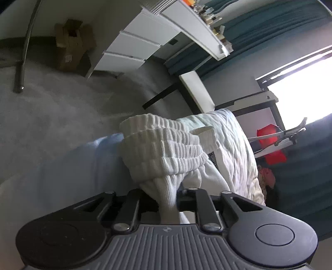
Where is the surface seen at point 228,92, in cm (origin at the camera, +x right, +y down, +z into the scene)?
(68.7, -58.6, 160.8)

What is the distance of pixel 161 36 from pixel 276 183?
1.788 meters

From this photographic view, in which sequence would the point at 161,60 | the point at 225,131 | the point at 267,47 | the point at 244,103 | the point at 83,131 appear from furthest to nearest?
the point at 161,60, the point at 267,47, the point at 244,103, the point at 83,131, the point at 225,131

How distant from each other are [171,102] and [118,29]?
1.012m

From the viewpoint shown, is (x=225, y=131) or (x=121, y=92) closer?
(x=225, y=131)

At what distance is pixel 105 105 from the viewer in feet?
3.169

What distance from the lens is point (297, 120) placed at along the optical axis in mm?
1257

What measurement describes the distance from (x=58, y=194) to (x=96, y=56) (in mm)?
932

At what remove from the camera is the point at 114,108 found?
1.021 m

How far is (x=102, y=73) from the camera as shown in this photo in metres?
1.025

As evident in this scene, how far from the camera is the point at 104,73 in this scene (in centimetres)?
103.9

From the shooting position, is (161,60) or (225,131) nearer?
(225,131)

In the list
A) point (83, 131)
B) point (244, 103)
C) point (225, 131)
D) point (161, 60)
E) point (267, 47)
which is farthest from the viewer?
point (161, 60)

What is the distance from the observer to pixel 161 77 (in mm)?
1630

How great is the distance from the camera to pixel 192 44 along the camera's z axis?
150.6cm

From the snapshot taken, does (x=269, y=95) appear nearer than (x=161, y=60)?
Yes

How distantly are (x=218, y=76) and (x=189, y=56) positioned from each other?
16.07 inches

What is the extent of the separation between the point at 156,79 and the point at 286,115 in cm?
151.0

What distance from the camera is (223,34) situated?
1360 mm

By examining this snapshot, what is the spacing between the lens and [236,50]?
138.8 cm

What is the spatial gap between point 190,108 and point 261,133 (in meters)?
0.708

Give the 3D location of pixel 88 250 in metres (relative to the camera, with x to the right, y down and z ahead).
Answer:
(-0.029, 0.039, 0.041)

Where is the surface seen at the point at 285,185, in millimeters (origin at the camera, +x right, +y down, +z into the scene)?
(1325, 474, 1327)
